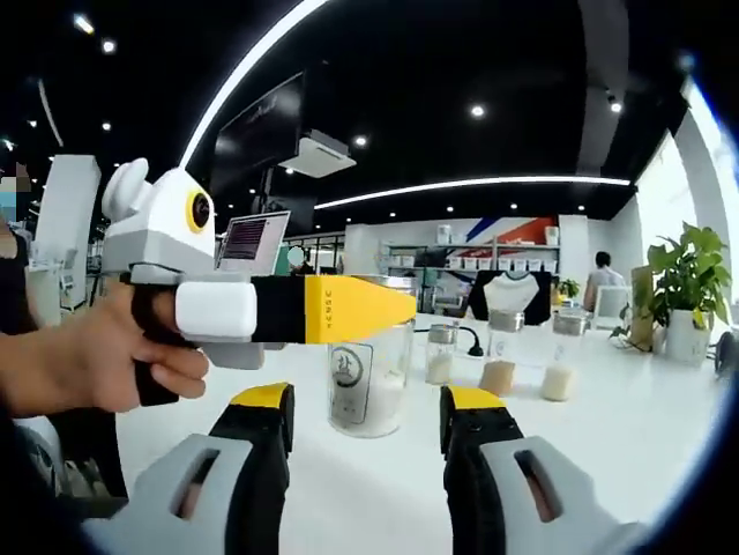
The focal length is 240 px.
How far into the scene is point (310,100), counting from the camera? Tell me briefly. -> Measured from the camera, point (310,100) is 2274 mm away.
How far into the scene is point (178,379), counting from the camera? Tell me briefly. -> Measured from the camera, point (178,379) is 101 mm away.
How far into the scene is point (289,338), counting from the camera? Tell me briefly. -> Measured from the camera, point (289,338) is 86 mm away.
